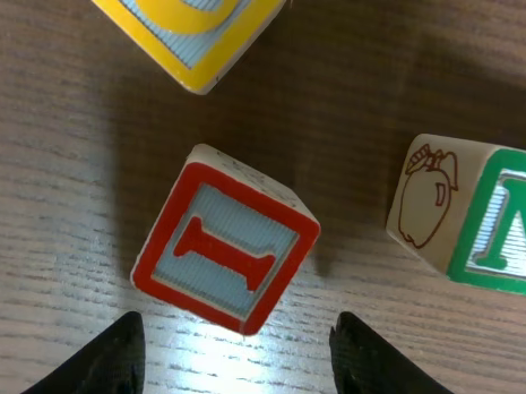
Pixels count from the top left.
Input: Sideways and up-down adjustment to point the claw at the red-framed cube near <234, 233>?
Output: right by 0.001 metres and up by 0.034 metres
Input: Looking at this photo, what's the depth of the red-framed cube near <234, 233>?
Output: 0.074 metres
